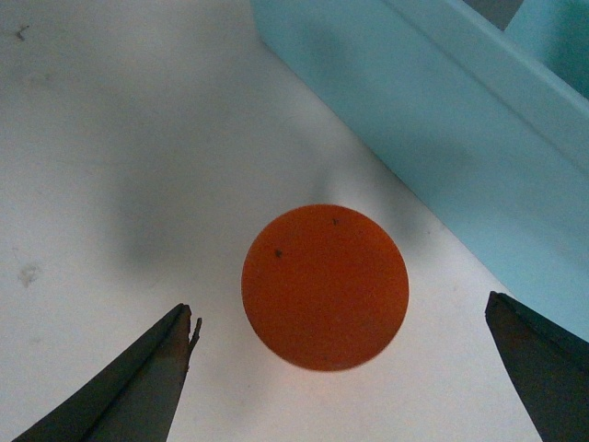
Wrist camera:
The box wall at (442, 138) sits 0.14m from the camera.
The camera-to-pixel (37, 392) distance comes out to 0.16m.
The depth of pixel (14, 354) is 0.16m.
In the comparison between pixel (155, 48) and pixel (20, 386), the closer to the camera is pixel (20, 386).
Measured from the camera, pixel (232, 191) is 0.19m away.
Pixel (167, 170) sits 0.19m from the camera.
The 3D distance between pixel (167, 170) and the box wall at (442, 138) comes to 0.13m.
